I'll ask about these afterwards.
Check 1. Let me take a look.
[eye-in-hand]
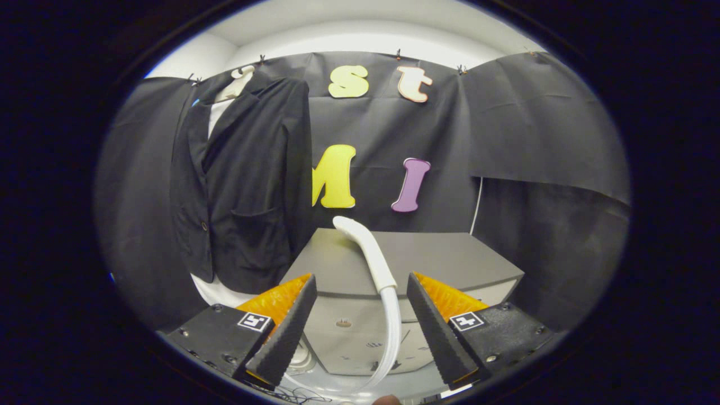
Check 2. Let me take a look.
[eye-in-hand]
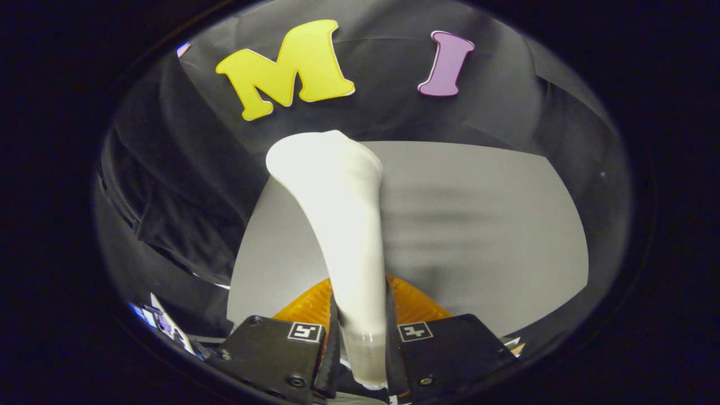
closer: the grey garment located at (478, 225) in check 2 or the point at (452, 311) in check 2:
the point at (452, 311) in check 2
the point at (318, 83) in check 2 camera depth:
35 cm
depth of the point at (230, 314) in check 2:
15 cm
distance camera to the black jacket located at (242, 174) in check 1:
31 cm
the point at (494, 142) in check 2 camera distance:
54 cm
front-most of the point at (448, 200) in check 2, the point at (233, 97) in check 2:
the point at (448, 200) in check 2
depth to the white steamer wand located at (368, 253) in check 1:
35 cm
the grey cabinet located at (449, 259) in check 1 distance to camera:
40 cm
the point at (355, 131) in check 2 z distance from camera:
53 cm
